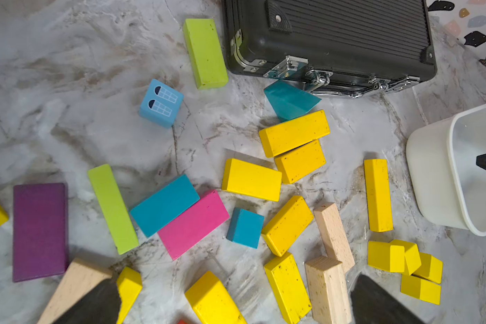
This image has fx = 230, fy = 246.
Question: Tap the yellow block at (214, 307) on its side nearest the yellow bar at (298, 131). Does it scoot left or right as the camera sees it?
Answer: left

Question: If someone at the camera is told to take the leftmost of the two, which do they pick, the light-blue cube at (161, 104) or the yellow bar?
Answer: the light-blue cube

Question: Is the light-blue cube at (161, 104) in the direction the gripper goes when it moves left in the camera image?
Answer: yes

